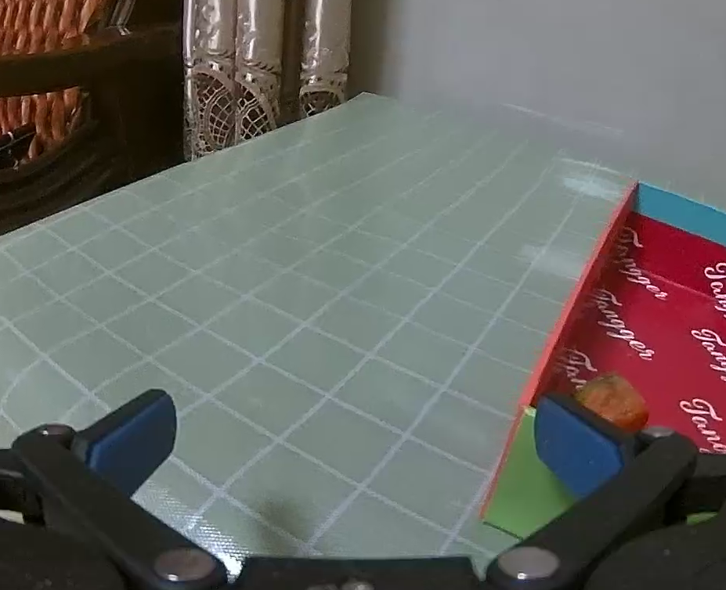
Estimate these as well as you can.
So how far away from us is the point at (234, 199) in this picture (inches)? Roughly 15.4 inches.
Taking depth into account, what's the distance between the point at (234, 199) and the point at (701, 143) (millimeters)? Roughly 464 millimeters.
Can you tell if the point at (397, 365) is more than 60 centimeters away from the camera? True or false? False.
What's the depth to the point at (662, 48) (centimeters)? Roughly 49.9 centimeters.
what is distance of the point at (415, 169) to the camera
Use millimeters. Roughly 466 millimeters.
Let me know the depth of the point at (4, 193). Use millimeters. Roughly 600 millimeters.
